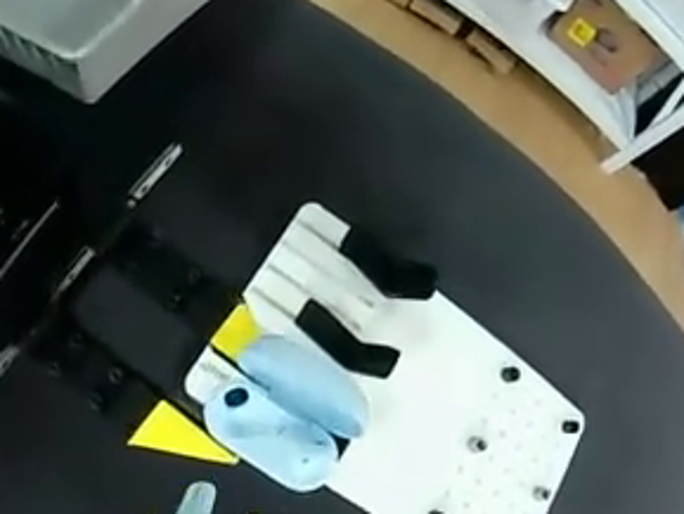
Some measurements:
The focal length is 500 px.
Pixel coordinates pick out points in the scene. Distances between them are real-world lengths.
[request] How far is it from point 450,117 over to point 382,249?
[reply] Around 18.1 centimetres
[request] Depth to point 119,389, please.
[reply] Around 16.0 centimetres
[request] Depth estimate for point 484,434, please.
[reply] Around 34.7 centimetres
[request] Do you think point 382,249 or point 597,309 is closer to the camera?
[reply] Point 382,249
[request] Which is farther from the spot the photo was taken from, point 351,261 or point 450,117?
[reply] Point 450,117
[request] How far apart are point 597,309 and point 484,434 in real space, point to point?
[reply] Around 18.1 centimetres
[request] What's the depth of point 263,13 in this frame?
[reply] Around 42.0 centimetres
